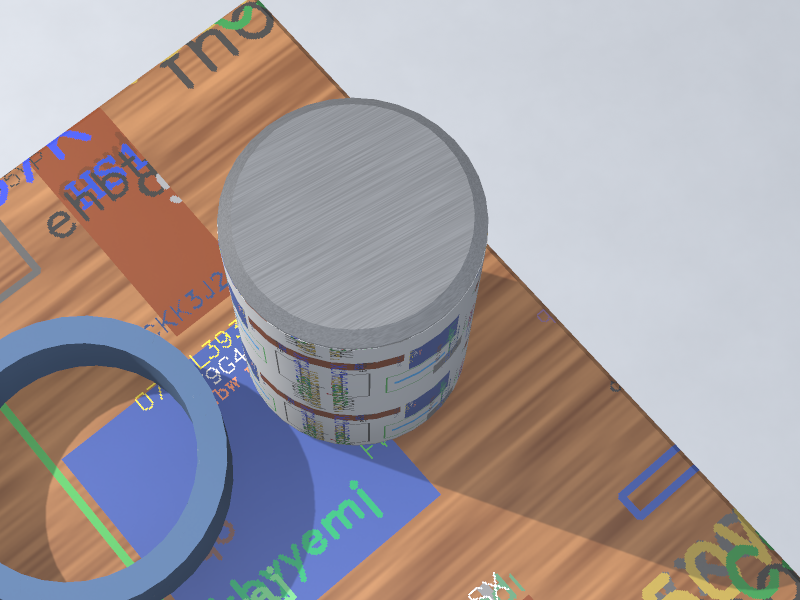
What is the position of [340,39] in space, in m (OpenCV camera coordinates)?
(-0.059, -0.258, 1.589)

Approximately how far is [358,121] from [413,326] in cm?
6.1

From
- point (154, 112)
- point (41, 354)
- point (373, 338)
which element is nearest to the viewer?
point (373, 338)

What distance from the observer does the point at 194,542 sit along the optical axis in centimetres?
48.9

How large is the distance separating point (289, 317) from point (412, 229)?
4.1 cm

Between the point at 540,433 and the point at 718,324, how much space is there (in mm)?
1001

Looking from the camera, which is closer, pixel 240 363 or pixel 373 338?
pixel 373 338

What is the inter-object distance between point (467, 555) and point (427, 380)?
0.070 m

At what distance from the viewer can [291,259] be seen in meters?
0.429

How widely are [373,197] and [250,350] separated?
0.239ft

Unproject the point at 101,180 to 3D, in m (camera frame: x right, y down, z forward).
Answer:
(-0.103, -0.041, 0.555)

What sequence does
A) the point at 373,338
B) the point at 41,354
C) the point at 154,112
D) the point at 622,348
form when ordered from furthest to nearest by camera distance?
1. the point at 622,348
2. the point at 154,112
3. the point at 41,354
4. the point at 373,338

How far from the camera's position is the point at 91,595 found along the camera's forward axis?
0.483 meters

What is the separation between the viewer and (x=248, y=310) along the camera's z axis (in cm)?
43.5

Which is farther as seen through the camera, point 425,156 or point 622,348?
point 622,348

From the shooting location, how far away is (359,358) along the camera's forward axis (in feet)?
1.421

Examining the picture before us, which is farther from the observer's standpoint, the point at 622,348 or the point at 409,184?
the point at 622,348

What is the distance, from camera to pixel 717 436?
1.460 metres

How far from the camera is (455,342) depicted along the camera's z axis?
468mm

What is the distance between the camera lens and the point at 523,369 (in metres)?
0.535

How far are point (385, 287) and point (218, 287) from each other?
130 mm

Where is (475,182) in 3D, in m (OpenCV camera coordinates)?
(0.021, -0.032, 0.440)

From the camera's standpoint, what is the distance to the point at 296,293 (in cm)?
42.6
